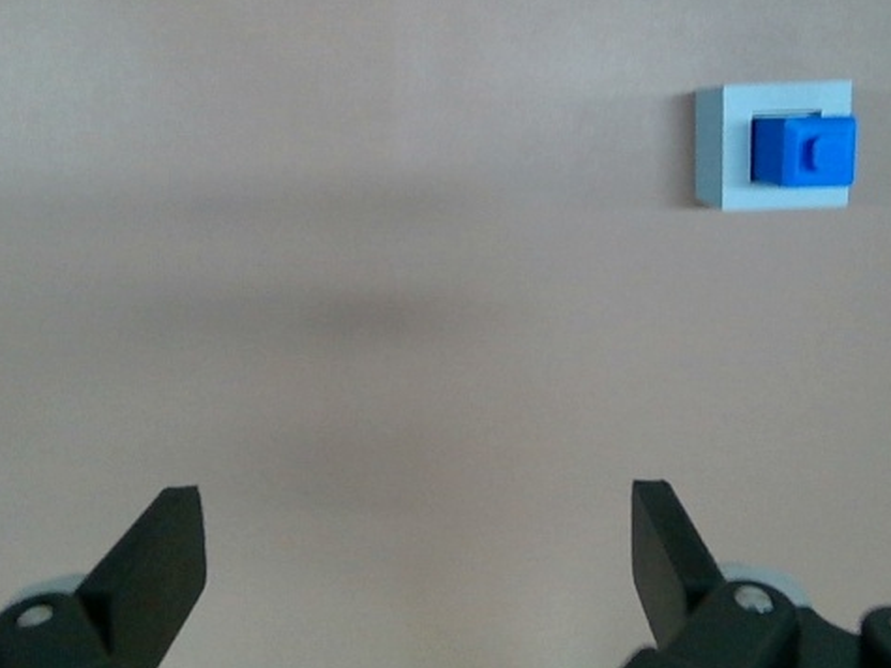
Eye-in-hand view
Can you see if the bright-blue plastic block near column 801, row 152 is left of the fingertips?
no
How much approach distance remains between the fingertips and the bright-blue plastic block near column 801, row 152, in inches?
12.8in
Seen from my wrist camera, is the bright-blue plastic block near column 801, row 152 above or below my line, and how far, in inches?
up: 2.5in
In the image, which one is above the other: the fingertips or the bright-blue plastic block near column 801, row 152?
the bright-blue plastic block near column 801, row 152
